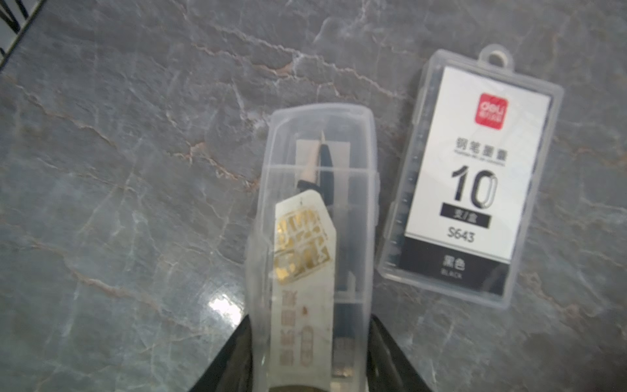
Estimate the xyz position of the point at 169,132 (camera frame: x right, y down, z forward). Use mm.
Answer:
(-62, -27, 96)

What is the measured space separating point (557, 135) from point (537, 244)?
0.048m

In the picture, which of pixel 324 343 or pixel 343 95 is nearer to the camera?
pixel 324 343

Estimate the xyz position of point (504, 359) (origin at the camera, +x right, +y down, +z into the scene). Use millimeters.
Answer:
(89, 70, 102)

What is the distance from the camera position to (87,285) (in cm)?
9.6

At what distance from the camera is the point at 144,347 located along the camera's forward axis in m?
0.097

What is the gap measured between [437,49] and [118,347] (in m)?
0.189

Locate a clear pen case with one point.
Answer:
(318, 203)

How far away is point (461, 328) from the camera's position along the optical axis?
0.331 feet

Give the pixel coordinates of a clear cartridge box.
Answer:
[475, 176]

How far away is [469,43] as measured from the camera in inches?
3.89

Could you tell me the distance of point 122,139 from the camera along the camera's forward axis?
96 millimetres

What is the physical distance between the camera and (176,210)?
9.7cm

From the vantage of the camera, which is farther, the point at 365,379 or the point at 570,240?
the point at 570,240

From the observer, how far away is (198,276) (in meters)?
0.097

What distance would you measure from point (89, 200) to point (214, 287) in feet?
0.215

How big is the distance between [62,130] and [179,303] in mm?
87

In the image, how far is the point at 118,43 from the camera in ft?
0.313
